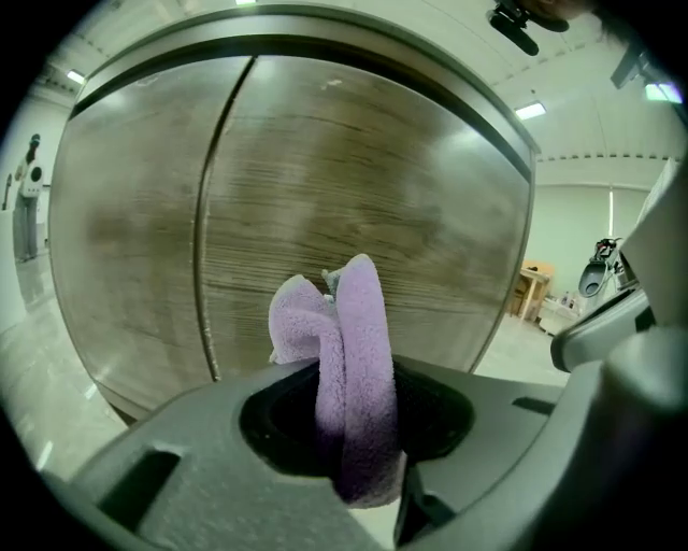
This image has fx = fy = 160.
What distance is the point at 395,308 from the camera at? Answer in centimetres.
Somewhere near 14.9 cm.
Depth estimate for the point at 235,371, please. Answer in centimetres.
The point at 235,371 sits about 13.9 cm away.
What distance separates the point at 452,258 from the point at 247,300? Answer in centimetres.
About 19.1 cm.
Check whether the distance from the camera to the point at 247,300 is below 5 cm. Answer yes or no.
no
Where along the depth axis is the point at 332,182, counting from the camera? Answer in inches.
Its depth is about 4.3 in.
